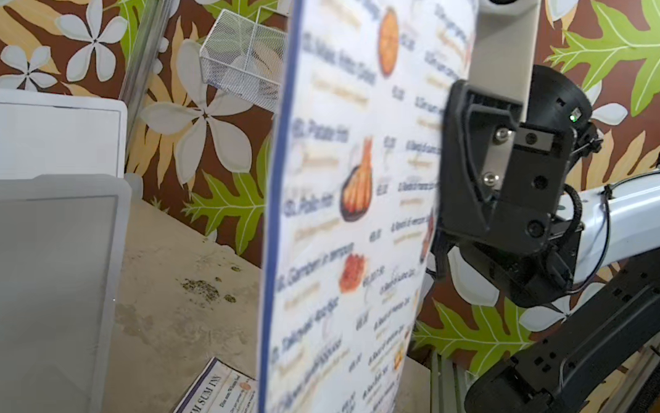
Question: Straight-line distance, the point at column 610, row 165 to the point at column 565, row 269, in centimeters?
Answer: 43.4 cm.

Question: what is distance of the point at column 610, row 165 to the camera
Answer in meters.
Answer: 0.648 m.

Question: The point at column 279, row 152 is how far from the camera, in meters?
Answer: 0.055 m.

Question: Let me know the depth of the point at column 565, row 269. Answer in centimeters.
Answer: 31.5 cm.

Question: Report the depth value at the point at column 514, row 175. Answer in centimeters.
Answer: 21.7 cm.

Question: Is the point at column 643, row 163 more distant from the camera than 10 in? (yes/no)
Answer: Yes.

